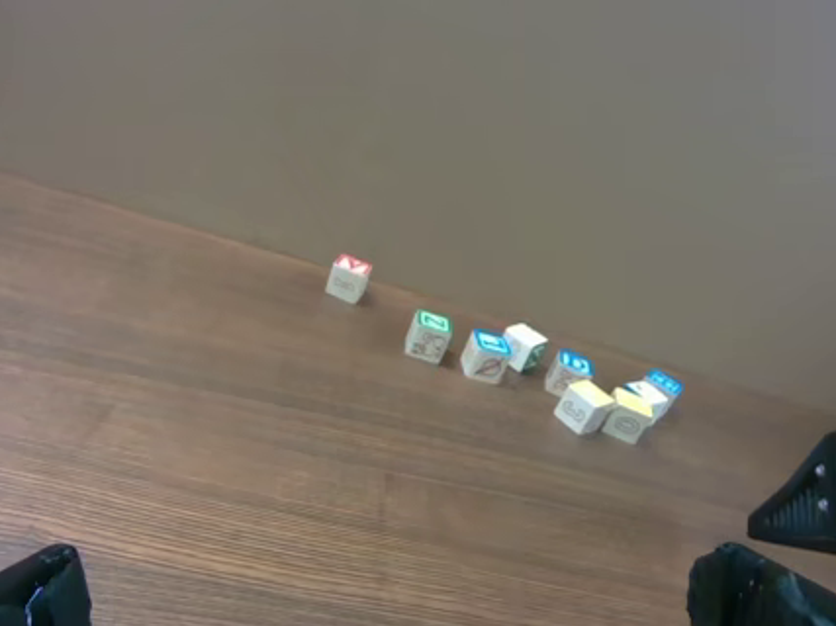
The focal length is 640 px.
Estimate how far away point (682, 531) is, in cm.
44.0
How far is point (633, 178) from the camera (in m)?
0.59
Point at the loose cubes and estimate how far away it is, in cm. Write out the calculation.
Pixel: (527, 351)
Edge pixels: (525, 323), (525, 372)
Size in the image = 372 − 323 = 49 px
Actual size ≈ 4.5 cm
Depth = focal length × actual size / size in the image = 640 × 4.5 / 49 = 58.8 cm
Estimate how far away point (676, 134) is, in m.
0.57
